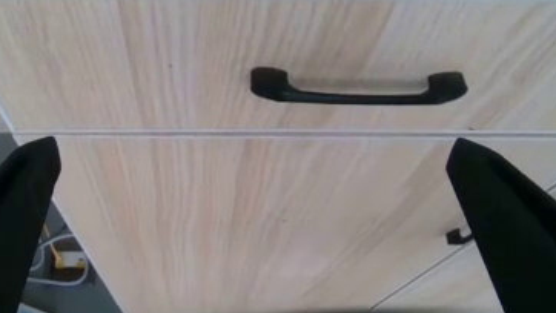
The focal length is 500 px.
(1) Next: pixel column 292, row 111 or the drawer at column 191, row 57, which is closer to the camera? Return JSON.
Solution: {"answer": "drawer at column 191, row 57"}
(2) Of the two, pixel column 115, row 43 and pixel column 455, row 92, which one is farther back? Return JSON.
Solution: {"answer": "pixel column 455, row 92"}
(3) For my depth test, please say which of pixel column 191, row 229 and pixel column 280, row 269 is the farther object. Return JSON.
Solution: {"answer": "pixel column 280, row 269"}
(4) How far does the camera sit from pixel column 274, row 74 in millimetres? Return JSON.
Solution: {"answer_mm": 277}
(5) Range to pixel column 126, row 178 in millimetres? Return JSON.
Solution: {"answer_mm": 377}
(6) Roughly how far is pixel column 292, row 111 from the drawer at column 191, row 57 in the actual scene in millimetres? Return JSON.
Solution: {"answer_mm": 79}
